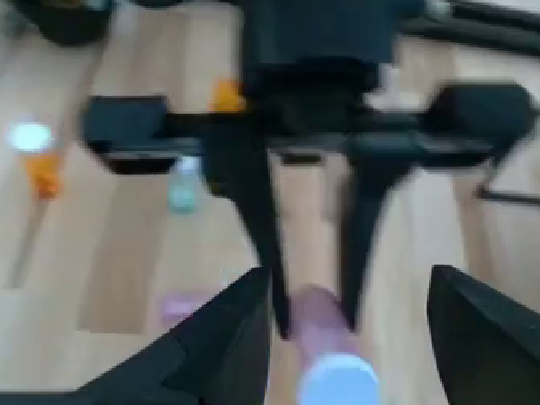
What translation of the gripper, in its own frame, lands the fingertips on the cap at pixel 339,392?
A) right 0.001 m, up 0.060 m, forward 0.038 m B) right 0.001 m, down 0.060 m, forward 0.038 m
B
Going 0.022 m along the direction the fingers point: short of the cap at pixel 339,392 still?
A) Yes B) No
A
